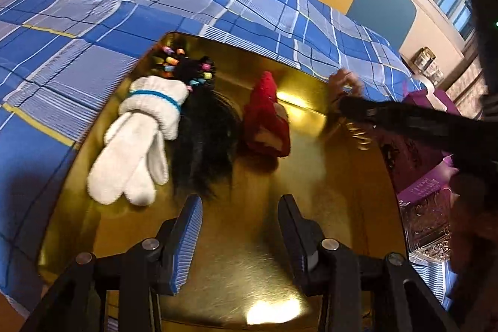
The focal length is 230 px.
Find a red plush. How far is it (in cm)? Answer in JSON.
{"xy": [266, 133], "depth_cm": 20.9}
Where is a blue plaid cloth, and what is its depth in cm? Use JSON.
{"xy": [52, 69], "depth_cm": 21.1}
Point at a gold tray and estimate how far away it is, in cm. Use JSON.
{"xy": [239, 295], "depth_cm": 14.4}
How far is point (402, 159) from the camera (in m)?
0.202
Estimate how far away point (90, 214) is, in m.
0.140
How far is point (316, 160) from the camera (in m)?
0.262
